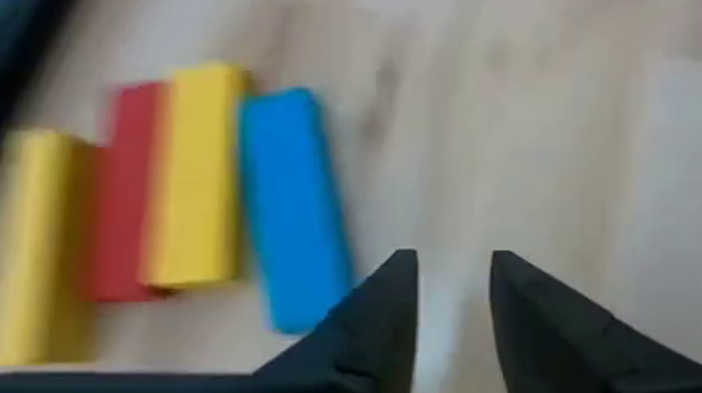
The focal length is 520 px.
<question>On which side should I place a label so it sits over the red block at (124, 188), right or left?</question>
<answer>left</answer>
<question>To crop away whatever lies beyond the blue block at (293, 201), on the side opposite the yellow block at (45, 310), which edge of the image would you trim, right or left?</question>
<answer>right</answer>
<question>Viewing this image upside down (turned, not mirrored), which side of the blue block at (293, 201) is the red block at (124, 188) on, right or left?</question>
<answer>right</answer>
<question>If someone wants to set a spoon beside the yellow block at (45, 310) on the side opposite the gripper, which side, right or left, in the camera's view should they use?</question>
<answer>left</answer>
